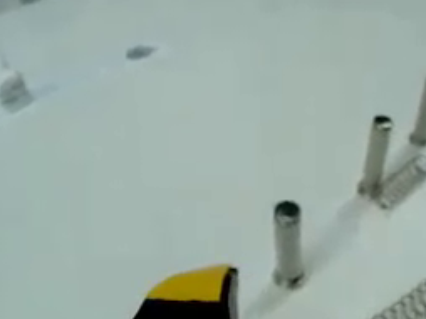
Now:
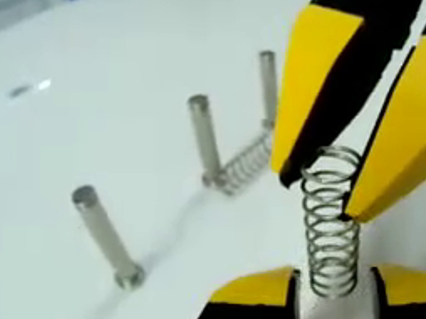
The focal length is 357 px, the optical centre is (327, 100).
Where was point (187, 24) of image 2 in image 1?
[316, 11]
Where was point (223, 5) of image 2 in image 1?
out of view
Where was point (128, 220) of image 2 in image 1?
hidden
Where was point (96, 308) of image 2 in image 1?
[250, 305]
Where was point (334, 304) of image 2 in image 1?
out of view
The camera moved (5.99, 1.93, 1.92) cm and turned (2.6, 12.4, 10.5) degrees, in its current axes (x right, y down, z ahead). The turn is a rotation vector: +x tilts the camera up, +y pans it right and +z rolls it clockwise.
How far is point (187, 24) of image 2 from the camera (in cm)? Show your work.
Match in image 1: (316, 11)
Lens distortion: too large to triangulate
Depth ≈ 50.9 cm
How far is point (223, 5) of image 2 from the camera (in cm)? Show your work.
Match in image 1: out of view, so can't triangulate
Depth ≈ 60.6 cm
